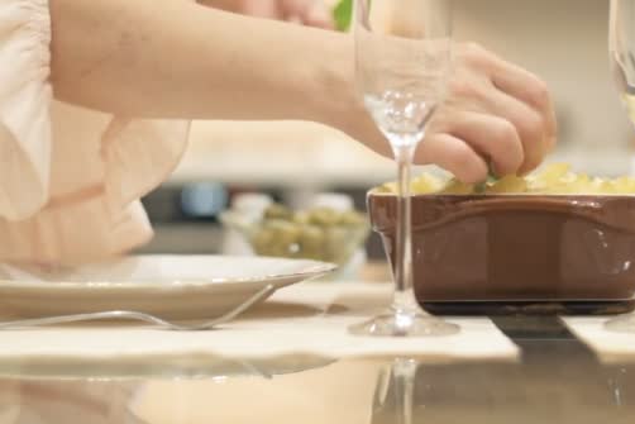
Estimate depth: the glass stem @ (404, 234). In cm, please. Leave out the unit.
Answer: 108.4
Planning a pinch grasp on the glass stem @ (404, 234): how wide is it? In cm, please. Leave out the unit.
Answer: 0.8
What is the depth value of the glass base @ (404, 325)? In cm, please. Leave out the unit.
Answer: 108.8
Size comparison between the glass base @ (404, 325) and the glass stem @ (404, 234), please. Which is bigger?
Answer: glass stem
